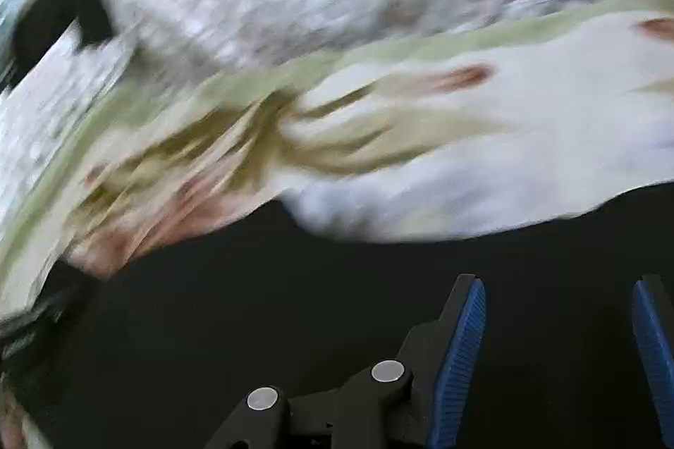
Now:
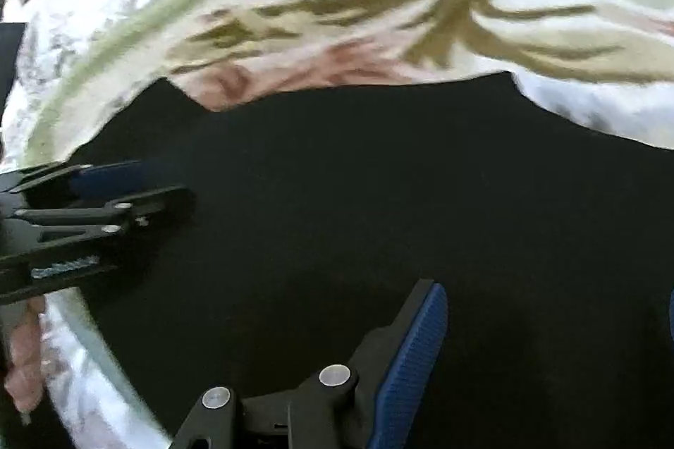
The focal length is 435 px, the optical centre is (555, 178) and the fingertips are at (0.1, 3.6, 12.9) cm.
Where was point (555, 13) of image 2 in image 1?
[343, 102]
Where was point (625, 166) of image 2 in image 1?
[364, 272]
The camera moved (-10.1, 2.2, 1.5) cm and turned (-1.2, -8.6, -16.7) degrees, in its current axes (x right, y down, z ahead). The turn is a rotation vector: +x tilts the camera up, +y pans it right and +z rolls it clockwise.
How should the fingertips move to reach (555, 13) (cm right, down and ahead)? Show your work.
Same point in image 1: (343, 102)
Lens distortion: too large to triangulate
Estimated depth ≈ 32.7 cm
Right of the camera ≈ 0.0 cm
Down from the camera ≈ -13.1 cm
Offset = (right, down, depth) - fingertips = (0.0, -13.1, 32.7) - (0.1, 3.6, 12.9) = (-0.1, -16.7, 19.8) cm
Between the fingers? no
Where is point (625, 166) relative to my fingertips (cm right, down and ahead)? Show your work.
Same point in image 1: (364, 272)
Lens distortion: too large to triangulate
Estimated depth ≈ 18.7 cm
Right of the camera = (x - centre x) * depth / focal length = (625 - 555) * 18.7 / 435 = 3.0 cm
Down from the camera = (y - centre y) * depth / focal length = (166 - 178) * 18.7 / 435 = -0.5 cm
Offset = (right, down, depth) - fingertips = (3.0, -0.5, 18.7) - (0.1, 3.6, 12.9) = (2.9, -4.1, 5.8) cm
Between the fingers? no
